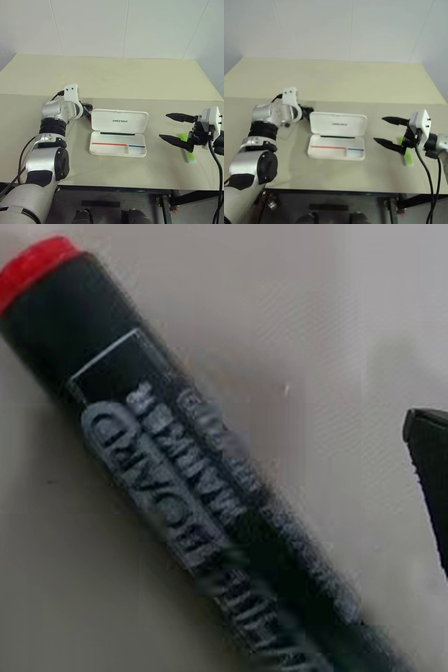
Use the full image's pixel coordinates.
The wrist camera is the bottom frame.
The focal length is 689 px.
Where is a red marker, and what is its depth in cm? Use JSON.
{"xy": [212, 533], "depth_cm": 9.6}
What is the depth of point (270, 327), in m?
0.121
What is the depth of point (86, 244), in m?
0.118
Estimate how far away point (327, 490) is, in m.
0.115
